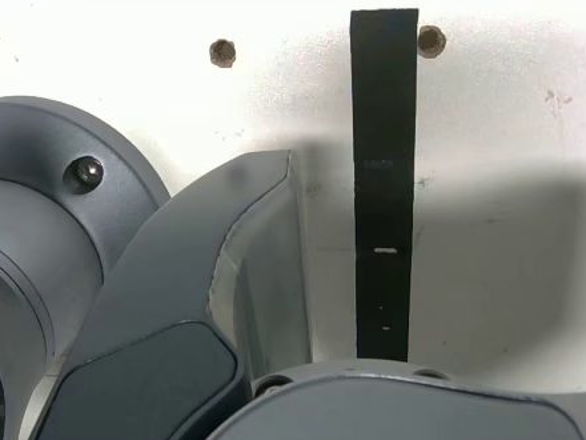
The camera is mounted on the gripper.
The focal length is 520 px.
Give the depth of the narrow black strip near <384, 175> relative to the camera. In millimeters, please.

approx. 174 mm

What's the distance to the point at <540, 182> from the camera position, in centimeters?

approx. 16.8 cm

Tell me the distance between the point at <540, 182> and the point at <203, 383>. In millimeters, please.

approx. 141 mm

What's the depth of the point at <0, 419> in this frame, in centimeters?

approx. 12.6 cm

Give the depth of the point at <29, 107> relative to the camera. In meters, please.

approx. 0.169 m

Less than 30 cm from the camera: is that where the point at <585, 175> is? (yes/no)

yes

